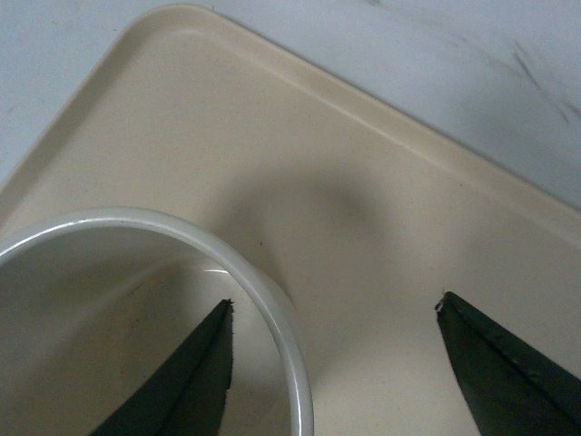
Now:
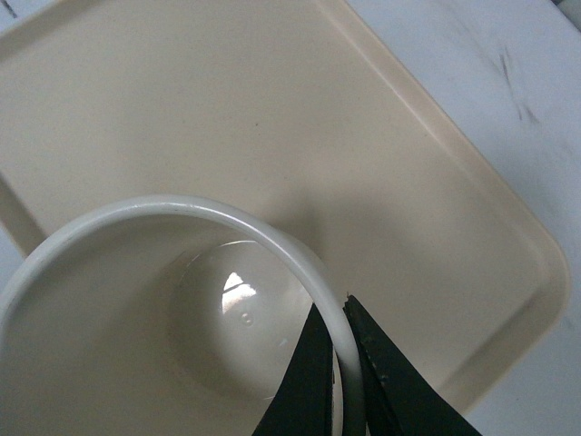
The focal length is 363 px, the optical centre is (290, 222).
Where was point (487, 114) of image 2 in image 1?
[524, 130]
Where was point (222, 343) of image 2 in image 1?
out of view
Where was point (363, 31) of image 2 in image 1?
[345, 86]
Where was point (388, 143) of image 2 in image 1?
[419, 209]
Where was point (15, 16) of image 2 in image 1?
out of view
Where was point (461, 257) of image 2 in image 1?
[558, 320]
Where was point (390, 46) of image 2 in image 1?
[381, 90]
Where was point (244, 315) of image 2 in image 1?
out of view
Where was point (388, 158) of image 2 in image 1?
[426, 227]
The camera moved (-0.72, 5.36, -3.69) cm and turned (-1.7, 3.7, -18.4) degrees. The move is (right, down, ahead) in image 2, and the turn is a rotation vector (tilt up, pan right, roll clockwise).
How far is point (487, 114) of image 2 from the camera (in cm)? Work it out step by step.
Match in image 1: (524, 130)
Lens distortion: small
Without the rotation = (524, 130) rotated by (1.7, -3.7, 18.4) degrees = (511, 195)
Shift in y = 195 - 114 = 81 px
Pixels from centre = 195 - 222 = -27 px
Depth = (focal length * move down - pixels from centre * move ahead) / shift = (363 * 5.36 - (-27) * (-3.69)) / 81 = (1945.68 - 99.63) / 81 = 1846.05 / 81 = 22.8 cm
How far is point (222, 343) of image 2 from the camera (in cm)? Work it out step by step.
Match in image 1: out of view, so can't triangulate
Depth by eye: about 15.9 cm
